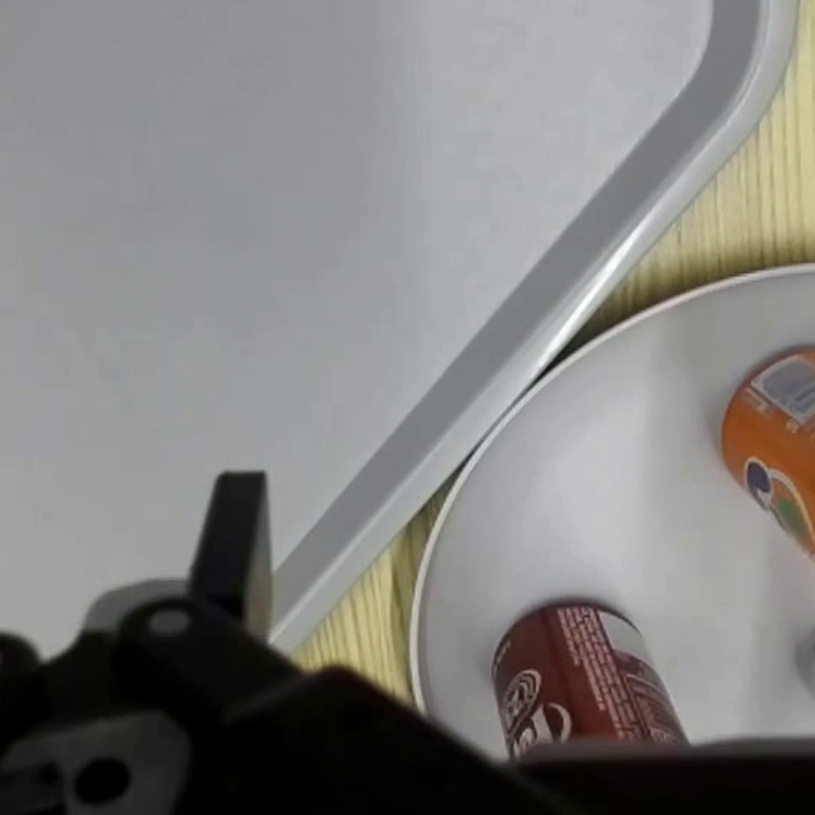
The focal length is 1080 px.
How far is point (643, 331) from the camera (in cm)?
34.8
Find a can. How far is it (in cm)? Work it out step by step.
Location: (575, 676)
Edge pixels: (495, 683), (655, 670)
Size in pixels = sqrt((655 - 495)**2 + (683 - 670)**2) = 161 px
Real size ~ 5.4 cm
Depth = focal length * real size / size in pixels = 1080 * 5.4 / 161 = 36.2 cm
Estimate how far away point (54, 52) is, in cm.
31.8
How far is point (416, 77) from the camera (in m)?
0.326
